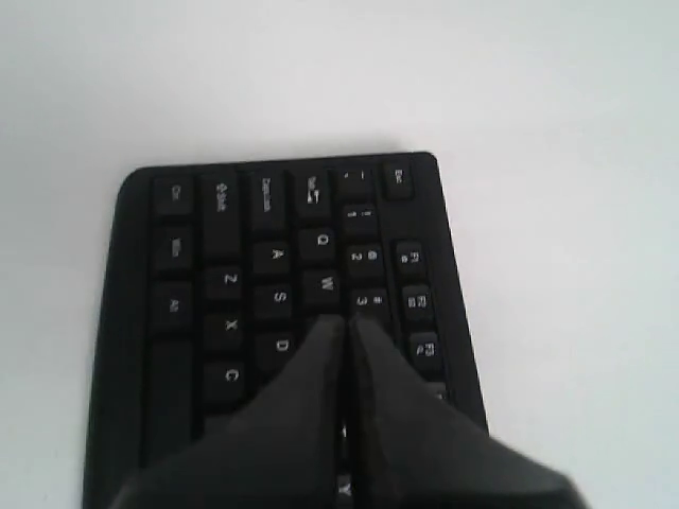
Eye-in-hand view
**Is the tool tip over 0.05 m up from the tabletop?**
Yes

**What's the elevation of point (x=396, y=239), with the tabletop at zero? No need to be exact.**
Approximately 0.02 m

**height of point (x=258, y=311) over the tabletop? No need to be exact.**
Approximately 0.02 m

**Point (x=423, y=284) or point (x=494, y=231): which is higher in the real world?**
Point (x=423, y=284)

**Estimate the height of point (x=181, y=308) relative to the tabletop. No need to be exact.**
Approximately 0.02 m

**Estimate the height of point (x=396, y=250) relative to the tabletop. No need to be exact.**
Approximately 0.02 m

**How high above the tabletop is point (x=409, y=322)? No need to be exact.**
Approximately 0.02 m

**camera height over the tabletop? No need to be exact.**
Approximately 0.22 m

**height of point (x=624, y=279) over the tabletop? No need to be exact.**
Approximately 0.00 m

